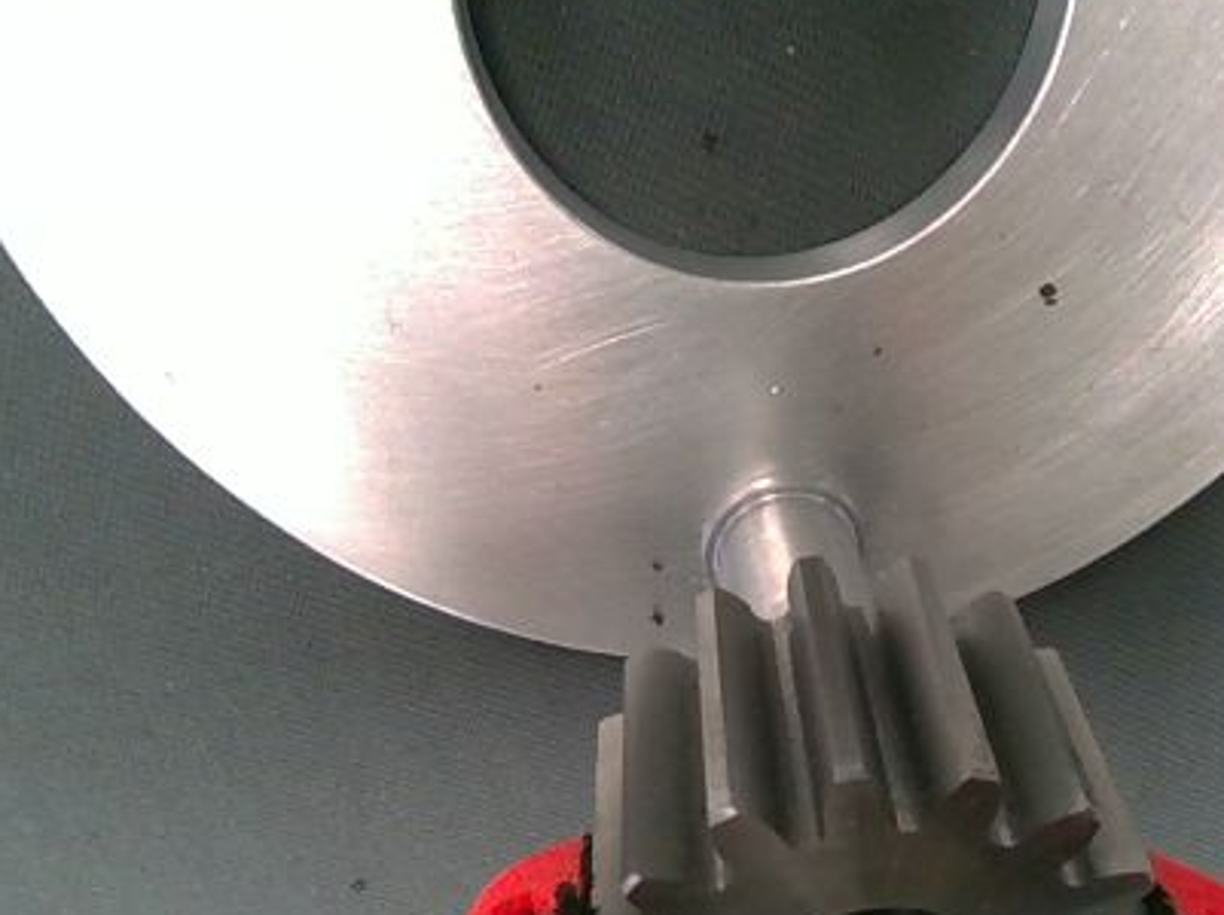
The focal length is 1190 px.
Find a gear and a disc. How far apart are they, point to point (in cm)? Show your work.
Gear: pixel (871, 864), depth ~ 7.9 cm
Disc: pixel (233, 141), depth ~ 9.9 cm
Gap across the image ~ 7.6 cm
Depth gap = 9.9 - 7.9 = 2.0 cm
Total distance = sqrt(gap across the image**2 + depth gap**2) = sqrt(7.6**2 + 2.0**2) = 7.9 cm
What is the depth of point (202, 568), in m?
0.125
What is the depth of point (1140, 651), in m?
0.147
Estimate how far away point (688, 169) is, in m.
0.109
